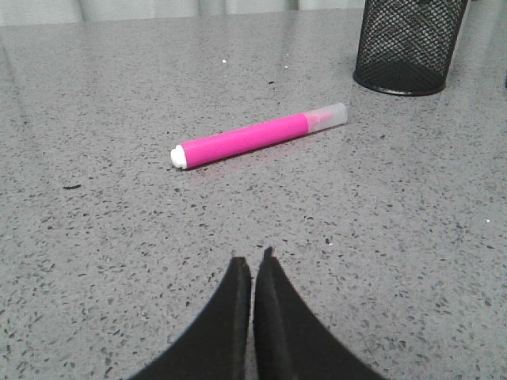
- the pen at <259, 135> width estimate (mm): 16
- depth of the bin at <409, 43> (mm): 318
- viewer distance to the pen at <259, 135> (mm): 255
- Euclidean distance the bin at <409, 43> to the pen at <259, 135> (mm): 159
